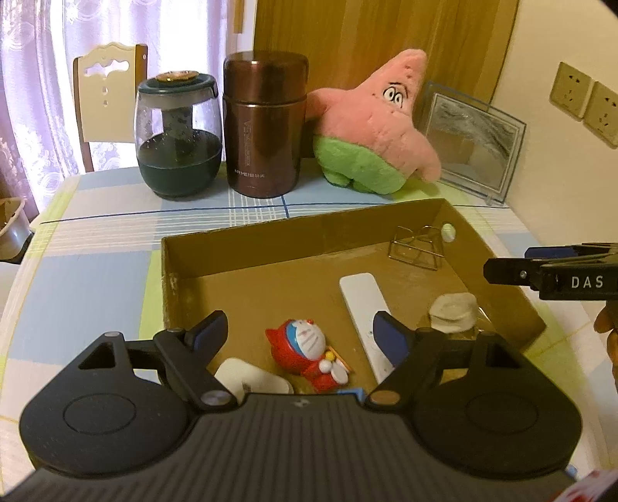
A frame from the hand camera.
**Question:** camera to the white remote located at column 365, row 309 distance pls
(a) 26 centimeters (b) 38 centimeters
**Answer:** (a) 26 centimeters

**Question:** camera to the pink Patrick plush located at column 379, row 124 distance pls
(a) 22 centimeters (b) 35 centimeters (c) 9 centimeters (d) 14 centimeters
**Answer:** (b) 35 centimeters

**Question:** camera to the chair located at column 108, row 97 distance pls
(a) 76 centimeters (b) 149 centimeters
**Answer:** (a) 76 centimeters

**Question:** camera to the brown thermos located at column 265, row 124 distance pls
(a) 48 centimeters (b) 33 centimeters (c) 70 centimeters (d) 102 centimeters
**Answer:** (b) 33 centimeters

